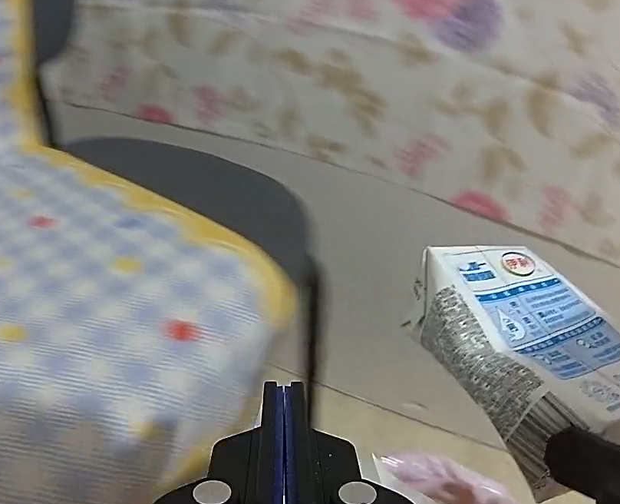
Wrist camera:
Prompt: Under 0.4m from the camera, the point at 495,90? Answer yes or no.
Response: No

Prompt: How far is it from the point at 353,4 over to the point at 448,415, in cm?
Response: 65.7cm

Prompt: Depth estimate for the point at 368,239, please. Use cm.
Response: 66.7cm

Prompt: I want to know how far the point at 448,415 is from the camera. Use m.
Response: 0.763m

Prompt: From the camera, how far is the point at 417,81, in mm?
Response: 543mm

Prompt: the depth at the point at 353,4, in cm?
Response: 52.5cm

